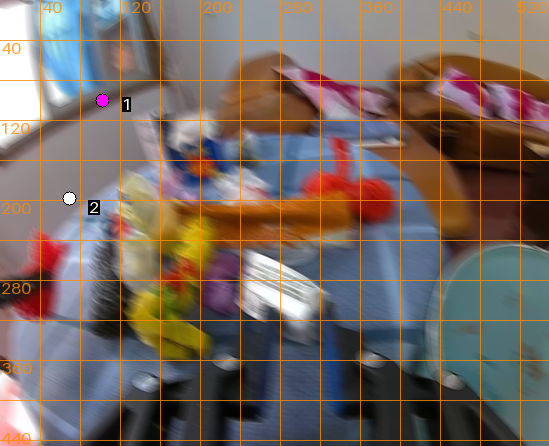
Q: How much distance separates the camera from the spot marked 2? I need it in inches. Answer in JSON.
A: {"answer_in": 49.7}
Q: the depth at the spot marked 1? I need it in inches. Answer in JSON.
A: {"answer_in": 57.6}
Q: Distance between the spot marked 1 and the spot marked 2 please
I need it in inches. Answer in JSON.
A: {"answer_in": 29.2}
